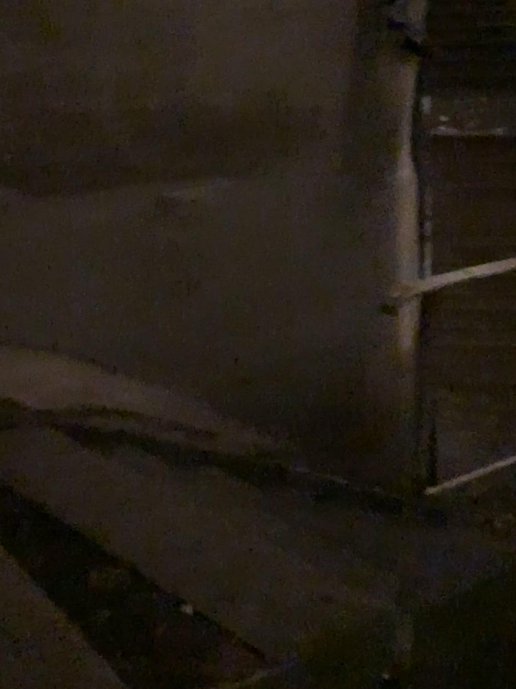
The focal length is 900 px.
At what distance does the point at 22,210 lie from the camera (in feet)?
10.8

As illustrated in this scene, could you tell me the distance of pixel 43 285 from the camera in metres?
3.42

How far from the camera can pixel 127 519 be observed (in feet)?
8.11

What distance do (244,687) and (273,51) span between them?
2.27 metres

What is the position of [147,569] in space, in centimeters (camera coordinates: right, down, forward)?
(-27, 56, 228)

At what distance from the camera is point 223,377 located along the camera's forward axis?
3.80 metres

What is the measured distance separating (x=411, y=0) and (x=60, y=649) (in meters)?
2.62

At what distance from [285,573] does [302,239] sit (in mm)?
1678

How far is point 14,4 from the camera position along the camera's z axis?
2.96 m

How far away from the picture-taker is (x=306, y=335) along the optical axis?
3.84 metres

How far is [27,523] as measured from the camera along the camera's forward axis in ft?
7.99

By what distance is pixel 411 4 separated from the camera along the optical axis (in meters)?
3.35

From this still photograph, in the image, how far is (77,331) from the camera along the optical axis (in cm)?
353

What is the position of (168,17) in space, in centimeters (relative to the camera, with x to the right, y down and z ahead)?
(-32, -117, 313)

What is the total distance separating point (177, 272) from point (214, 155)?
491 millimetres

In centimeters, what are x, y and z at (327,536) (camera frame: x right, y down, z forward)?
(22, 60, 292)
